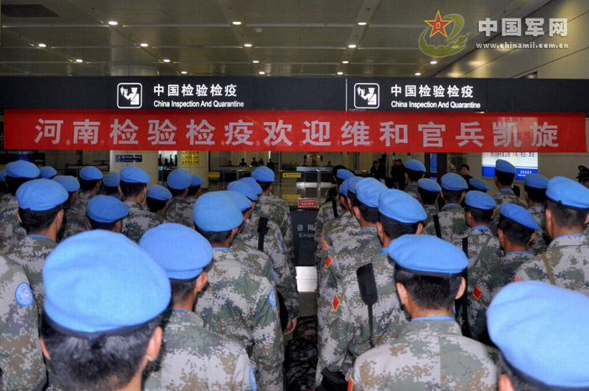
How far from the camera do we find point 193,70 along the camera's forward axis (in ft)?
50.4

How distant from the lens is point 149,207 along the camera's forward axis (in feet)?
17.1

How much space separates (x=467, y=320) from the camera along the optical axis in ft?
11.7

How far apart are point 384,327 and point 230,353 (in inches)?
39.3

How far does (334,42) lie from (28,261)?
9985 mm

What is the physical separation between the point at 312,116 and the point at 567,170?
5.51m

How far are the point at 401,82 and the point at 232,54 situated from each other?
26.8ft

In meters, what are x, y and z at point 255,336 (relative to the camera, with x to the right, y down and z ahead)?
(-0.18, 0.65, 2.42)

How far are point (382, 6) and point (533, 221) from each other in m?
6.74

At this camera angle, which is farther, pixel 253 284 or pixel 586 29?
pixel 586 29

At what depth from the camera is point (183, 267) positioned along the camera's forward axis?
1.72 m

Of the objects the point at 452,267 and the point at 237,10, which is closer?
the point at 452,267

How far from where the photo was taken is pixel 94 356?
101cm

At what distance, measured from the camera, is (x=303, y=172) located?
34.4 feet

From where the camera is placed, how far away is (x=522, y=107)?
5738 mm

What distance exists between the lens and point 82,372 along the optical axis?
102 centimetres

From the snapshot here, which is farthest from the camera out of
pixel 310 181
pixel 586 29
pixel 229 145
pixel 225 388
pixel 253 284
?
pixel 310 181

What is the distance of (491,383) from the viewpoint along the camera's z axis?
1594 millimetres

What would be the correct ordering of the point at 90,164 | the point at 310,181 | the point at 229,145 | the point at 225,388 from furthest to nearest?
1. the point at 90,164
2. the point at 310,181
3. the point at 229,145
4. the point at 225,388

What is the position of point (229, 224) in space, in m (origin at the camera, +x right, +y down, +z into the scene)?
(-0.32, 0.15, 2.61)

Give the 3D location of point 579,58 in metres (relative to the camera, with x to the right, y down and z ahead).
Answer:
(4.78, -2.30, 8.83)

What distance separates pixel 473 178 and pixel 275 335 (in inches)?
208
